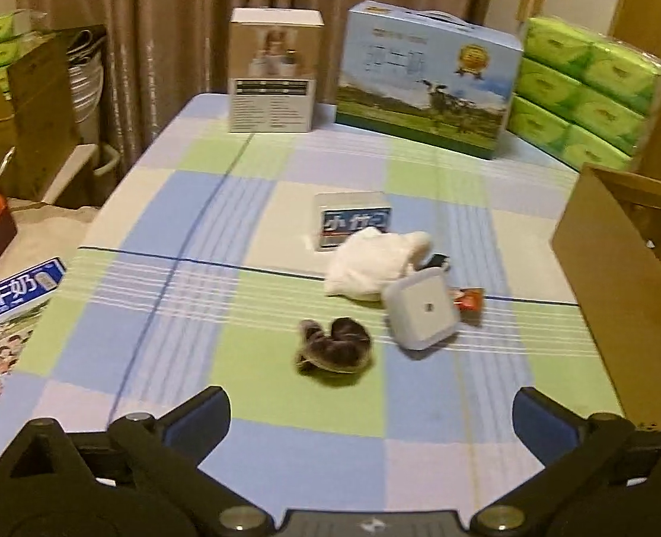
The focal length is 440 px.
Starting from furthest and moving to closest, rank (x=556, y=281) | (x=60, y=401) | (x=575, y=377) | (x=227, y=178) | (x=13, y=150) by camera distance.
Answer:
1. (x=13, y=150)
2. (x=227, y=178)
3. (x=556, y=281)
4. (x=575, y=377)
5. (x=60, y=401)

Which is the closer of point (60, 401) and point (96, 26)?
point (60, 401)

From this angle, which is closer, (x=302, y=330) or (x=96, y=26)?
(x=302, y=330)

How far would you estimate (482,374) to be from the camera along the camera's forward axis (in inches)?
15.09

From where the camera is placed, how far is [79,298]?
406 millimetres

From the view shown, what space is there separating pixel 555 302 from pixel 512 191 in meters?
0.235

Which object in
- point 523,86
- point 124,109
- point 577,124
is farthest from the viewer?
point 124,109

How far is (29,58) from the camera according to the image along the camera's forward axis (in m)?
0.876

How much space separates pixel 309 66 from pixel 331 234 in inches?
12.00

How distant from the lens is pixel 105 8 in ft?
4.175

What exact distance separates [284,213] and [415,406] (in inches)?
11.28

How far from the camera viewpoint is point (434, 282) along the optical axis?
0.398 metres

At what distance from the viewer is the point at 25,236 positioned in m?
0.870

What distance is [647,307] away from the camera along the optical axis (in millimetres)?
331

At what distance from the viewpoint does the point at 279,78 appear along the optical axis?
625 millimetres

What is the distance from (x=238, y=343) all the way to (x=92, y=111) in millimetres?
1390

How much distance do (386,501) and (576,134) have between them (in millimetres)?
703

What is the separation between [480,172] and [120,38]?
4.568 feet

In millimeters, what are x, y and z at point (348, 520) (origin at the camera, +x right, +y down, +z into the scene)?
(2, 38, 59)

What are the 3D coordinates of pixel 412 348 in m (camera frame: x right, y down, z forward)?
(0.072, 0.070, 0.384)

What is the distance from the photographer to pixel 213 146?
0.642m

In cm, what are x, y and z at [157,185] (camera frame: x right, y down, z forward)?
(-23.2, -11.2, 55.7)

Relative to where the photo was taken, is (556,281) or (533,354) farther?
(556,281)
